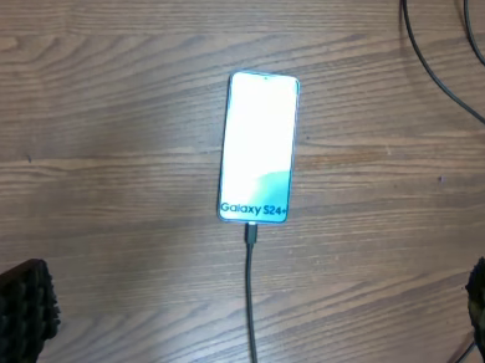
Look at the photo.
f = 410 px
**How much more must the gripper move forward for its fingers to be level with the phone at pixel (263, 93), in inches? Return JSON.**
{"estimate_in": 13.5}

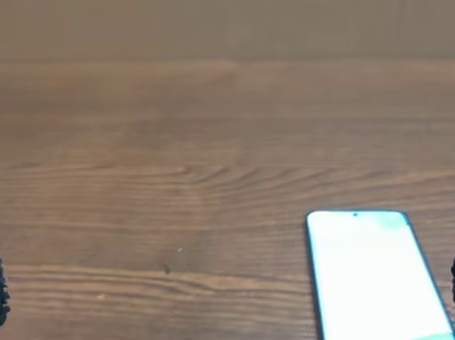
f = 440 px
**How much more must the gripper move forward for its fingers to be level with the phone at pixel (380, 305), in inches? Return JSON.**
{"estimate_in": 4.6}

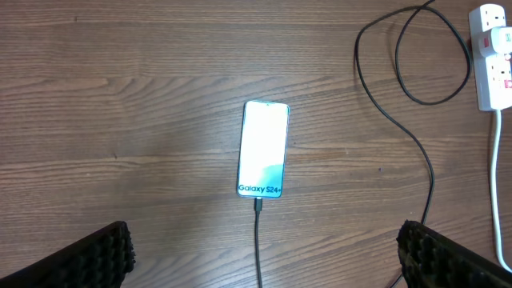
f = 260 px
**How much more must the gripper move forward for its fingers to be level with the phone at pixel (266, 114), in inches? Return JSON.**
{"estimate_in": 13.5}

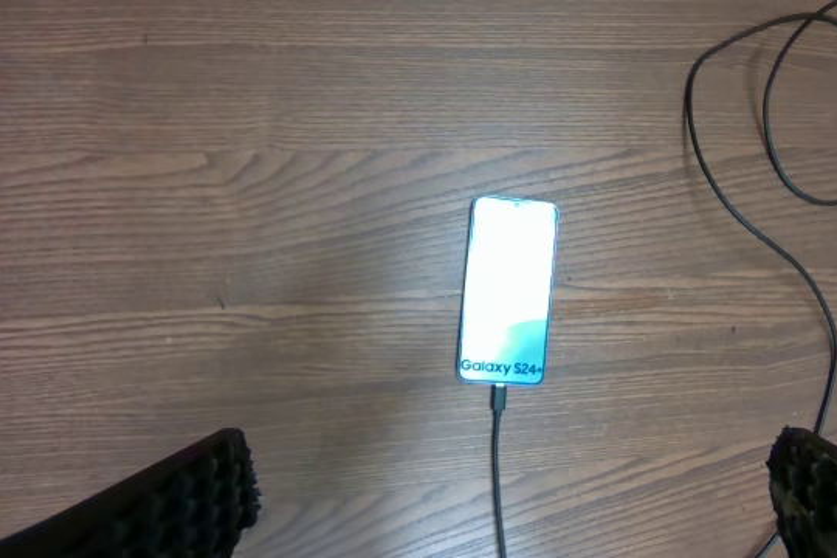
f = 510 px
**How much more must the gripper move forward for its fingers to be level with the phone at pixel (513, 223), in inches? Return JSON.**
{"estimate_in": 13.5}

